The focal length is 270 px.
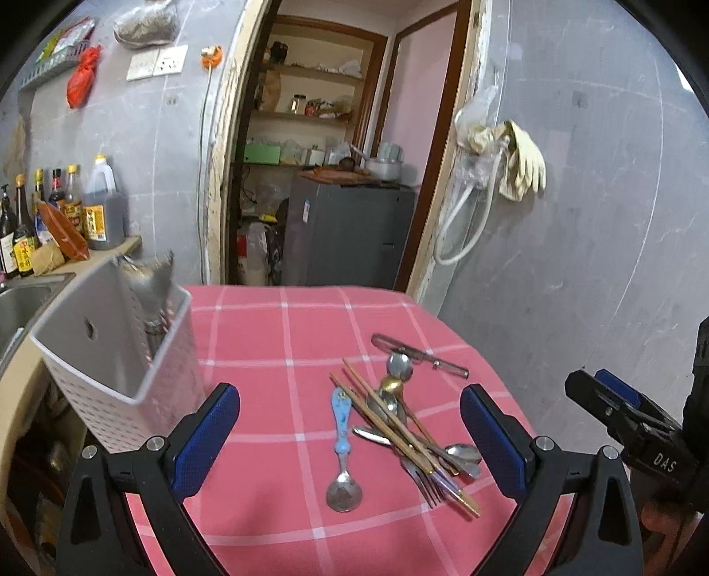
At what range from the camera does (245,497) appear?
0.586 feet

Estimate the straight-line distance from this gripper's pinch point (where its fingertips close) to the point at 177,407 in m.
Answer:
0.139

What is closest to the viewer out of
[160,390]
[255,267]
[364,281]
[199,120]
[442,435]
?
[160,390]

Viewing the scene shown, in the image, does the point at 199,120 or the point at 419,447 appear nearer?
the point at 419,447

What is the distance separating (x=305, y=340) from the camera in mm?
364

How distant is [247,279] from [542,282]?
1.567 metres

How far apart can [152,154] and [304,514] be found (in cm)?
79.2

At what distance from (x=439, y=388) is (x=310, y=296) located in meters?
0.246

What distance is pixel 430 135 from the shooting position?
108.1cm

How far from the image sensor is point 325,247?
3.842 feet

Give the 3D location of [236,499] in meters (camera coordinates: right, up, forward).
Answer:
(-0.096, -0.161, 0.175)

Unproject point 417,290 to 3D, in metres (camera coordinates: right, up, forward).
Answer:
(0.253, 0.069, 0.999)

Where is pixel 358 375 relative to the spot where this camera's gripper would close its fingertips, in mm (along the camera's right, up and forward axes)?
(10, -41, 174)

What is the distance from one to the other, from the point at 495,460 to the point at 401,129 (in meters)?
1.674

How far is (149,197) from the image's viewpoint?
534 millimetres

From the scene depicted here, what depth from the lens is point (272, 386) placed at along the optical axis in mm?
297

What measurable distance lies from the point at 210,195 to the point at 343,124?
1558 mm

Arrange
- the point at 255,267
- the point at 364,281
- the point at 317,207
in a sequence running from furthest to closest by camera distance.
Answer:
the point at 255,267
the point at 364,281
the point at 317,207

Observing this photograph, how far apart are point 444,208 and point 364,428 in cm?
78.1

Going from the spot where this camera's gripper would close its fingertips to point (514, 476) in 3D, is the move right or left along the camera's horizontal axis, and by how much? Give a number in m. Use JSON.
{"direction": "right", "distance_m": 0.046}

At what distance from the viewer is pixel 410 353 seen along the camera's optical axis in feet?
1.220

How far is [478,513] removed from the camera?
0.594ft

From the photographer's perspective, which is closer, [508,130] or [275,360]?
[275,360]

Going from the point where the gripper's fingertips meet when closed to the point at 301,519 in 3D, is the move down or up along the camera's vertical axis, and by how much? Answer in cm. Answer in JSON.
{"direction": "down", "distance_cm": 13.6}

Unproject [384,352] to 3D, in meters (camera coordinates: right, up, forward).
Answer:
(0.049, -0.061, 0.376)

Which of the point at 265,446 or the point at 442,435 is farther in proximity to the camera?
the point at 442,435

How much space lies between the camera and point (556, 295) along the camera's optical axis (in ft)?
1.855
